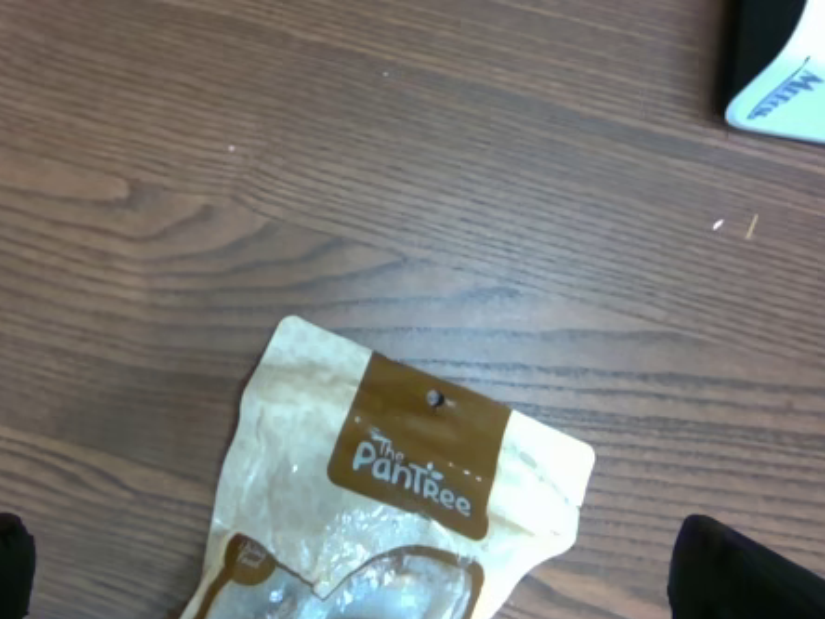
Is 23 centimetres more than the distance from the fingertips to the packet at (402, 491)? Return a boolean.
True

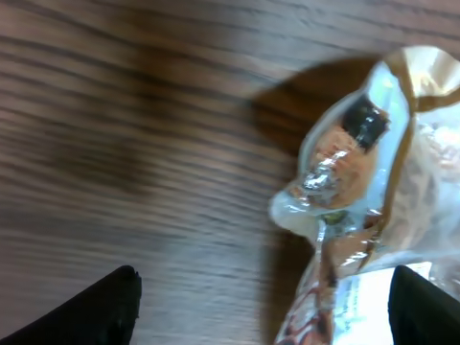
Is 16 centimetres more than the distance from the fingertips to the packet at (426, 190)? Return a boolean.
True

